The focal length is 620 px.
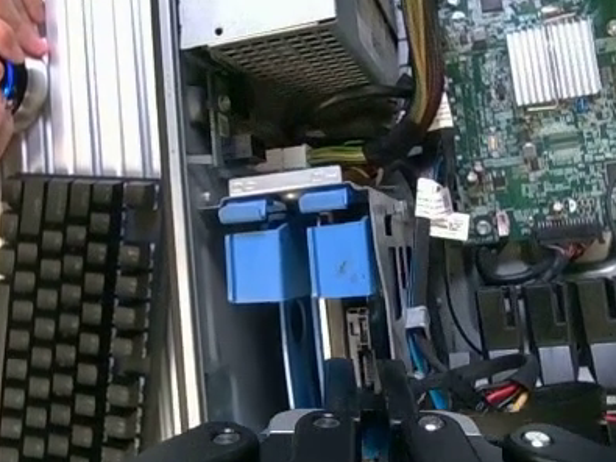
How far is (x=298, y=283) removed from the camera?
245 millimetres

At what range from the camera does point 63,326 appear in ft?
1.341

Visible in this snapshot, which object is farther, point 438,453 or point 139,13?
point 139,13

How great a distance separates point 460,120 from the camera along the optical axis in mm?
347

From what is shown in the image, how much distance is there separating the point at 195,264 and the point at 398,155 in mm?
115

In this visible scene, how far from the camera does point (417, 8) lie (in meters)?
0.274

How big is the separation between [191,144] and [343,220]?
2.66 inches

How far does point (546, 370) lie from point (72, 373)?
296 mm

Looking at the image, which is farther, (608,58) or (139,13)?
(139,13)

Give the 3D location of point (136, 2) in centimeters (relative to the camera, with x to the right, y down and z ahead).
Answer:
(-12.6, -16.7, 44.0)

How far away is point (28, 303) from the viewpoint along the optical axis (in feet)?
1.372

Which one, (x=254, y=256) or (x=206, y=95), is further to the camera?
(x=206, y=95)

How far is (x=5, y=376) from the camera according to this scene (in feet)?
1.398

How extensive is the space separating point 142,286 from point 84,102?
154 mm

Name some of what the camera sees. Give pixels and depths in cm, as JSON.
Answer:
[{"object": "disk", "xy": [346, 339], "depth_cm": 22.8}, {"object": "keyboard", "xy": [72, 326], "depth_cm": 40.6}]

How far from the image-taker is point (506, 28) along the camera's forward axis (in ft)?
1.116

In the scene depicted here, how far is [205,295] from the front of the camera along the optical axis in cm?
23.7

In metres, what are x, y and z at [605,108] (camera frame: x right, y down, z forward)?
(0.161, -0.066, 0.324)
